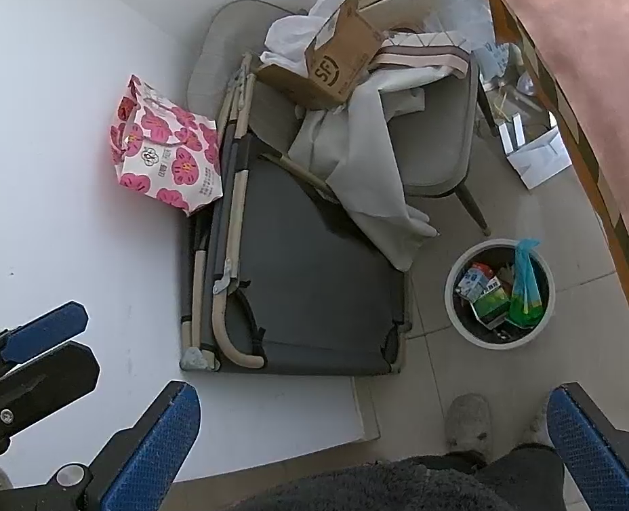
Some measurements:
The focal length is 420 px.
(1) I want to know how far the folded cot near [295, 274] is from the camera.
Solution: roughly 33.5 inches
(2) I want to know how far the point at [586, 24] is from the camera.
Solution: roughly 17.3 inches
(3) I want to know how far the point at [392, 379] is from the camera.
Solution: roughly 48.0 inches
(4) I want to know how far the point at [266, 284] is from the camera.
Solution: roughly 30.7 inches
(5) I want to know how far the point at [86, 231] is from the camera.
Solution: roughly 24.4 inches
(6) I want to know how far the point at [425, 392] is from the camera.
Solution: roughly 45.3 inches
